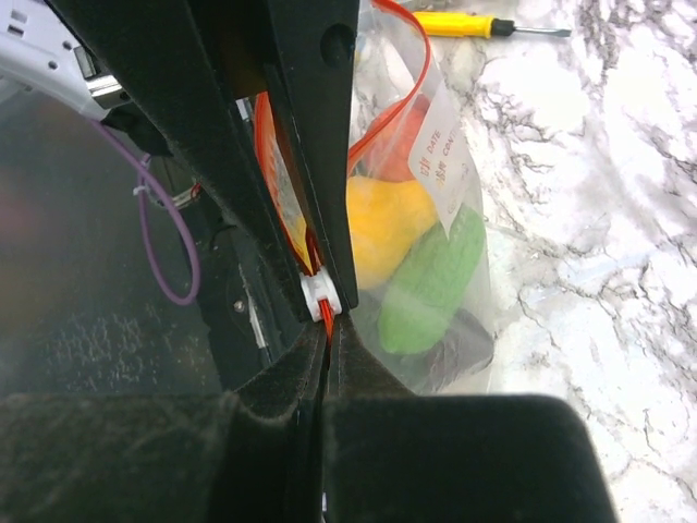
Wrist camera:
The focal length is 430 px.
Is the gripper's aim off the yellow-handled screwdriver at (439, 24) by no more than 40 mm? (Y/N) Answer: N
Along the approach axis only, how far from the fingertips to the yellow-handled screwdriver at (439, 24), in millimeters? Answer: 348 mm
